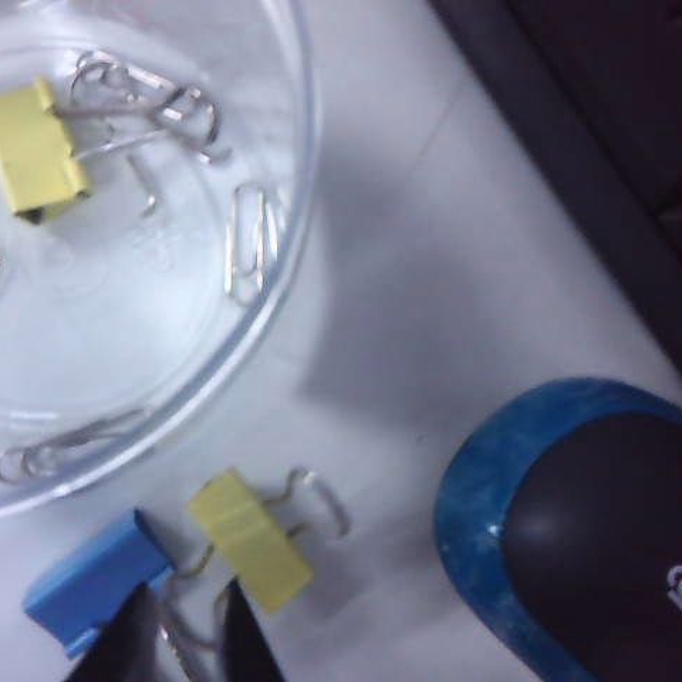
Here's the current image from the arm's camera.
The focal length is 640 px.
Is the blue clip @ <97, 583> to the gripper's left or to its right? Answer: Left.
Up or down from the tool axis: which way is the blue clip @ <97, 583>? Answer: Down.
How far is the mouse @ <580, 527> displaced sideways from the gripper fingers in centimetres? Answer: Right: 6.2 cm.
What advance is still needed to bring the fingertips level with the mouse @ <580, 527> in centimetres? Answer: 1.3 cm.
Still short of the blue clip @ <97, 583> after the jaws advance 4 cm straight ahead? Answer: No.
